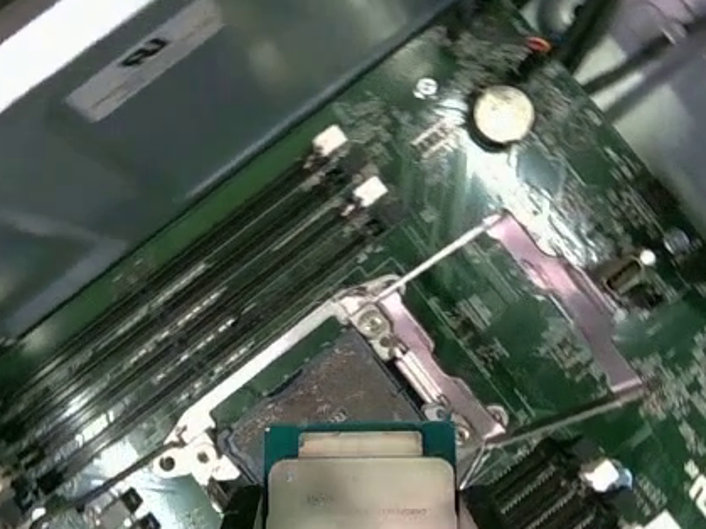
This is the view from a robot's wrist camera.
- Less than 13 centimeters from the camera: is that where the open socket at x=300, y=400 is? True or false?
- false
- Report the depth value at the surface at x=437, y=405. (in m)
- roughly 0.223 meters
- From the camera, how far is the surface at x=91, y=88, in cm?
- roughly 11.1 centimeters
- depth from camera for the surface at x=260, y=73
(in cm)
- roughly 16.3 centimeters
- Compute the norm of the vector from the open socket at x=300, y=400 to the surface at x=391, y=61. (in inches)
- roughly 4.7 inches
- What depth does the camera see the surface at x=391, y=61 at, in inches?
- roughly 9.1 inches
